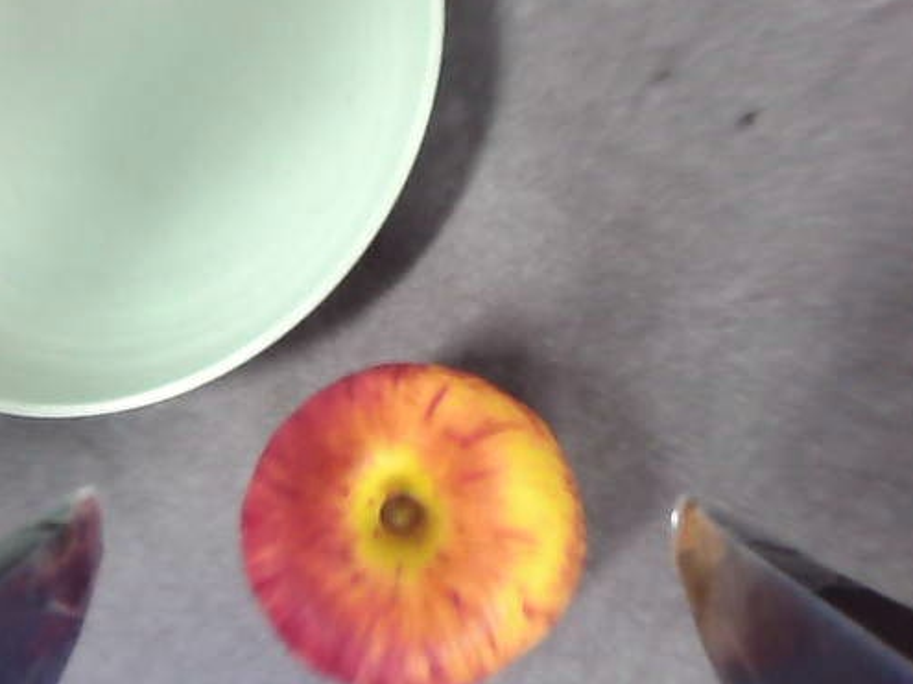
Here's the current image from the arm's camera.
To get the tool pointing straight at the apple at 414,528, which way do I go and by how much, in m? right: 0.004 meters; down: 0.017 meters
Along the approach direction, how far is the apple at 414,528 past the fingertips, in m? 0.024 meters
